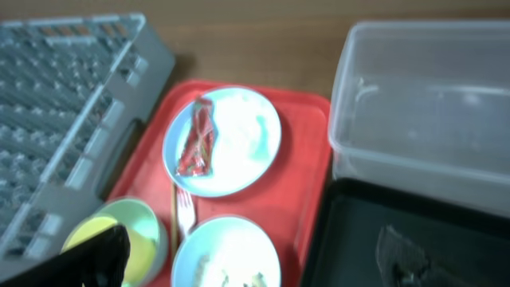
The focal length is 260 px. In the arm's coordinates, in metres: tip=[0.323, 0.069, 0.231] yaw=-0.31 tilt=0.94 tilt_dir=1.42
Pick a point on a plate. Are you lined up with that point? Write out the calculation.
Plate: at (229, 239)
Where the gripper would land if lowered straight down: (297, 267)
Gap right in the picture: about -0.077 m
Gap up in the picture: about 0.030 m
Picture right, in the arm's axes = (cos(yaw), sin(yaw)) = (cos(-0.31), sin(-0.31)) = (0.952, -0.305)
Picture up, in the arm's axes = (-sin(yaw), cos(yaw)) = (0.305, 0.952)
Move = gap right * picture right + gap up * picture up = -0.077 * (0.952, -0.305) + 0.030 * (0.305, 0.952) = (-0.064, 0.052) m
Goal = tip + move = (0.323, 0.069) + (-0.064, 0.052) = (0.259, 0.121) m
Distance to move = sqrt((-0.064)^2 + 0.052^2) = 0.082 m
Lined up (within 0.02 m)? 0.082 >= 0.02, so no
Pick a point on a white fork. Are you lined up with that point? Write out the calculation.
White fork: at (186, 216)
Where the gripper would land if lowered straight down: (297, 267)
Gap right in the picture: about -0.146 m
Gap up in the picture: about 0.065 m
Picture right, in the arm's axes = (cos(yaw), sin(yaw)) = (cos(-0.31), sin(-0.31)) = (0.952, -0.305)
Picture up, in the arm's axes = (-sin(yaw), cos(yaw)) = (0.305, 0.952)
Move = gap right * picture right + gap up * picture up = -0.146 * (0.952, -0.305) + 0.065 * (0.305, 0.952) = (-0.119, 0.106) m
Goal = tip + move = (0.323, 0.069) + (-0.119, 0.106) = (0.204, 0.175) m
Distance to move = sqrt((-0.119)^2 + 0.106^2) = 0.159 m
Lined up (within 0.02 m)? 0.159 >= 0.02, so no
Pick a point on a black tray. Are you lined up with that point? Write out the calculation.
Black tray: at (463, 235)
Where the gripper would land if lowered straight down: (297, 267)
Gap right in the picture: about 0.181 m
Gap up in the picture: about 0.029 m
Picture right, in the arm's axes = (cos(yaw), sin(yaw)) = (cos(-0.31), sin(-0.31)) = (0.952, -0.305)
Picture up, in the arm's axes = (-sin(yaw), cos(yaw)) = (0.305, 0.952)
Move = gap right * picture right + gap up * picture up = 0.181 * (0.952, -0.305) + 0.029 * (0.305, 0.952) = (0.181, -0.028) m
Goal = tip + move = (0.323, 0.069) + (0.181, -0.028) = (0.504, 0.041) m
Distance to move = sqrt(0.181^2 + (-0.028)^2) = 0.183 m
Lined up (within 0.02 m)? 0.183 >= 0.02, so no
